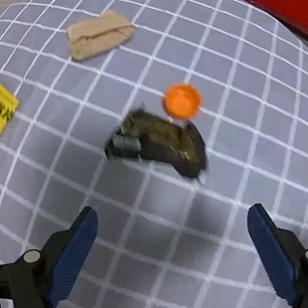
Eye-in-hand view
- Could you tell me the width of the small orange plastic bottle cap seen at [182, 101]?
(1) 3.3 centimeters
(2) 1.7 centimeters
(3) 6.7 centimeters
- (1) 3.3 centimeters
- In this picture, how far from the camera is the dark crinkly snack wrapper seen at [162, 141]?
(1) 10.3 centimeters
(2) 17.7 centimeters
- (2) 17.7 centimeters
